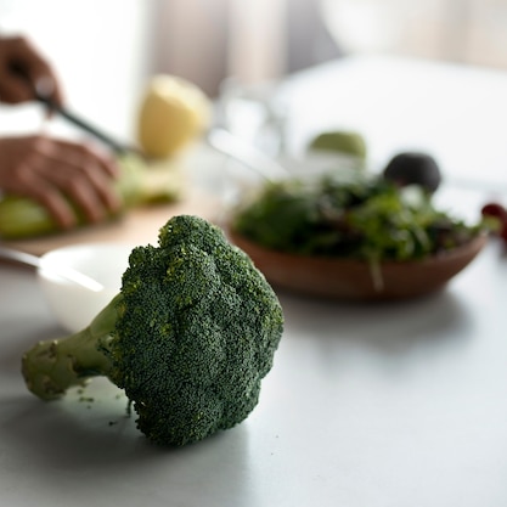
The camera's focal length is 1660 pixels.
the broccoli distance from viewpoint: 4 feet.
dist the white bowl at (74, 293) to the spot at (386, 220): 1 foot.
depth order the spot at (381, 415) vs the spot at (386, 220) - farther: The spot at (386, 220).
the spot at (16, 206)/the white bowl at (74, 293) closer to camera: The white bowl at (74, 293).
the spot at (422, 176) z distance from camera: 5 feet.
